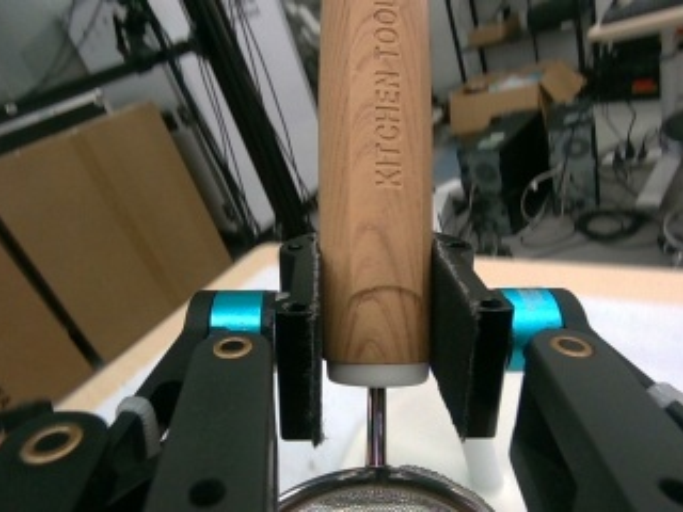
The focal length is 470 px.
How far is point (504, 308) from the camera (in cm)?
7.5
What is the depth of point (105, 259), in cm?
201.7
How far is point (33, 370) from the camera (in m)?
1.86
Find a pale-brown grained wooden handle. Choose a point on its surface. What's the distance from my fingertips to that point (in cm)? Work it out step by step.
Where the fingertips would meet: pixel (360, 282), depth ≈ 11.2 cm
Pale-brown grained wooden handle: pixel (376, 69), depth ≈ 9.6 cm
Forward = object depth - fingertip depth = 9.6 - 11.2 = -1.6 cm
Right of the fingertips ≈ 0.2 cm
Down from the fingertips ≈ -4.5 cm
Distance = sqrt(forward^2 + right^2 + down^2) = sqrt((-1.6)^2 + 0.2^2 + (-4.5)^2) = 4.8 cm
